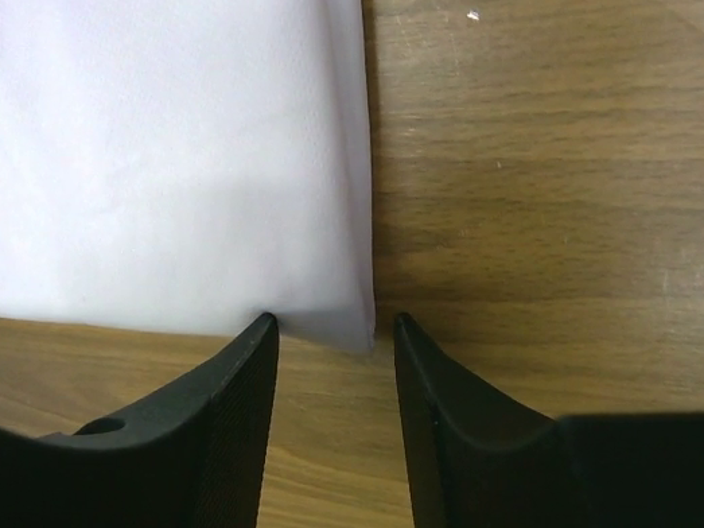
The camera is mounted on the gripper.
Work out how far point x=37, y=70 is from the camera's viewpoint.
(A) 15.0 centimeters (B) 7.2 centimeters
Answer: (A)
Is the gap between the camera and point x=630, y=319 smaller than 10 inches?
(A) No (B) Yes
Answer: (B)
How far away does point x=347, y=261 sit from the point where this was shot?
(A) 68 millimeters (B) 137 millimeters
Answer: (B)
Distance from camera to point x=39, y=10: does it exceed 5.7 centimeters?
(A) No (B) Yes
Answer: (B)
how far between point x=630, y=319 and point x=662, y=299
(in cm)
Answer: 0.9 centimeters
